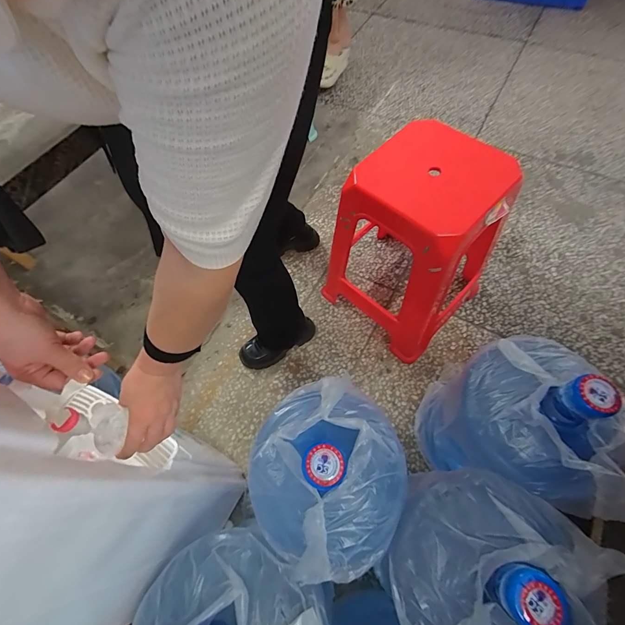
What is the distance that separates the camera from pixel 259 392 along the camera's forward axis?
97.0cm

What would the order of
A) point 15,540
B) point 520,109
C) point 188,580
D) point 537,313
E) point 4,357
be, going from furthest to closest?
point 520,109
point 537,313
point 188,580
point 4,357
point 15,540

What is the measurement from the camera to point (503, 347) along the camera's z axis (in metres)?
0.580

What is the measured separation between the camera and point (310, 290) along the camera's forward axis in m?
1.108

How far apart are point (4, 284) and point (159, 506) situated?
1.072 feet

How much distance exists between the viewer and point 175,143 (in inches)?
6.99

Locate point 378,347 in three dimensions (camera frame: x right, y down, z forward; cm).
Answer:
(19.7, 10.6, 101.1)

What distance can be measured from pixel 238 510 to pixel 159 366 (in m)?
0.599

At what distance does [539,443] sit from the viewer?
0.510 meters

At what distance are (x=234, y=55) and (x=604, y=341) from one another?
1236mm

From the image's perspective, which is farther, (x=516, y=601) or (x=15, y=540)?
(x=516, y=601)

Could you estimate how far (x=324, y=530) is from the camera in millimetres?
477

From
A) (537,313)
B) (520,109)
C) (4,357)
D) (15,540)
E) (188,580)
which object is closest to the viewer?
(15,540)

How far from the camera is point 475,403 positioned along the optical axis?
0.578 metres

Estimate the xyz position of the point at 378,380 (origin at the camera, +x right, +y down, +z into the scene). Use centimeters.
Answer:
(18.8, 19.4, 96.2)

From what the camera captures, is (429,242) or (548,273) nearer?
(429,242)

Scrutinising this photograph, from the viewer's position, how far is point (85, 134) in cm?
112.5

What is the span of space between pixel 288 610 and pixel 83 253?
1.249m

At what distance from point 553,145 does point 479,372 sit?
4.260 feet

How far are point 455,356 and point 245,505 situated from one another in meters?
0.694

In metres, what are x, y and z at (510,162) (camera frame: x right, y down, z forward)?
(0.390, -0.297, 0.669)

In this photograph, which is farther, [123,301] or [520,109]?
[520,109]

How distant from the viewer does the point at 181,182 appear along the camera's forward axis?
201 mm
